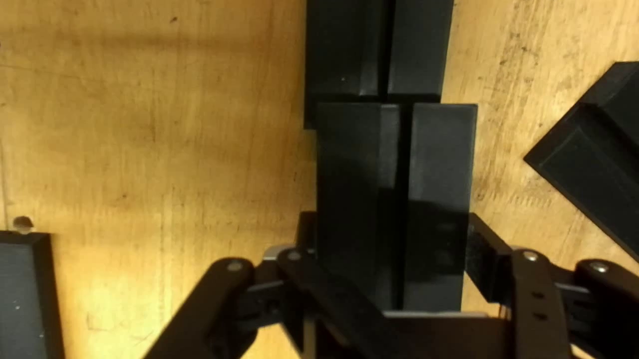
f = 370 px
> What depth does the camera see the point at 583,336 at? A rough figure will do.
About 4 in.
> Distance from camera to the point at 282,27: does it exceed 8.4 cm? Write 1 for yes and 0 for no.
1
